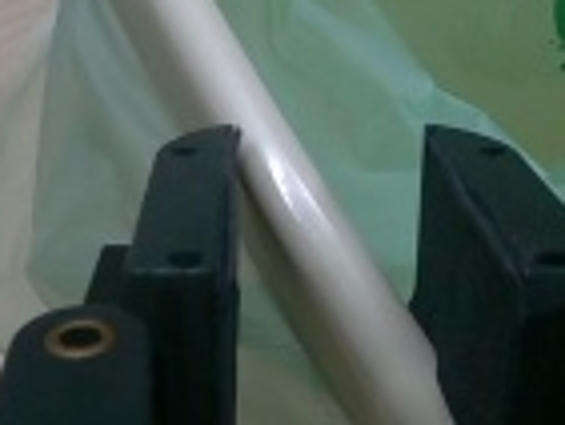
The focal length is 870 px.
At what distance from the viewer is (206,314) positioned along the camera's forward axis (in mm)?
76

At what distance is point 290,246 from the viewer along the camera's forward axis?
0.322 feet

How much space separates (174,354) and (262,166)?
0.100ft

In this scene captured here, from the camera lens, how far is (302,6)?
0.138m

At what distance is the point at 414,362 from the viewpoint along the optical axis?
0.094 m

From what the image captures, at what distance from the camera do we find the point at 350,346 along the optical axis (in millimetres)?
95

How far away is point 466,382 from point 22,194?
0.208 metres

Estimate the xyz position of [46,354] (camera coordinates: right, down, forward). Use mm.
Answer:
(-18, 11, 68)

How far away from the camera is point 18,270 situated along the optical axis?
0.258m

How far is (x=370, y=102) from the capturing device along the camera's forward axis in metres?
0.129

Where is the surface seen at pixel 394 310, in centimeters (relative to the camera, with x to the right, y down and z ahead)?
(1.2, 1.0, 9.6)

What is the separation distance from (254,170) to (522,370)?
0.038 meters

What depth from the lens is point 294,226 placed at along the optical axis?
98mm

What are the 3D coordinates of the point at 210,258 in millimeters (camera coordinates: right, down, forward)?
(-6, 4, 77)

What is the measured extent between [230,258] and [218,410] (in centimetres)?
1.4

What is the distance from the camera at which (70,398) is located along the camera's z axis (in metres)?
0.064

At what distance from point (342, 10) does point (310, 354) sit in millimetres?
63
